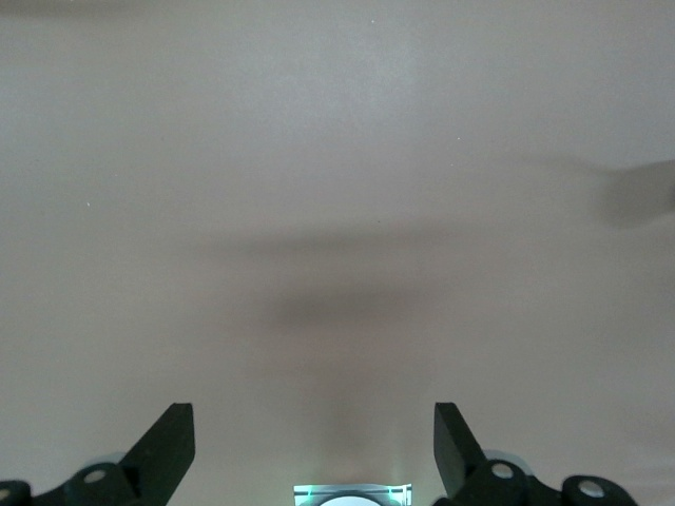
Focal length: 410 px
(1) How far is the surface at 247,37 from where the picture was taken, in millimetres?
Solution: I'd estimate 489 mm.
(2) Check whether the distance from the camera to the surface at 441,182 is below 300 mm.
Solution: No.
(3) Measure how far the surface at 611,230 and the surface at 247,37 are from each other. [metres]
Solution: About 0.536 m, straight-line.
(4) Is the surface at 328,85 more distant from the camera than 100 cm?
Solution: No.
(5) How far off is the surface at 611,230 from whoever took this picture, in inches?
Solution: Depth: 21.7 in.
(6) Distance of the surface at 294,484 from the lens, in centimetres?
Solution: I'd say 68.0 cm.
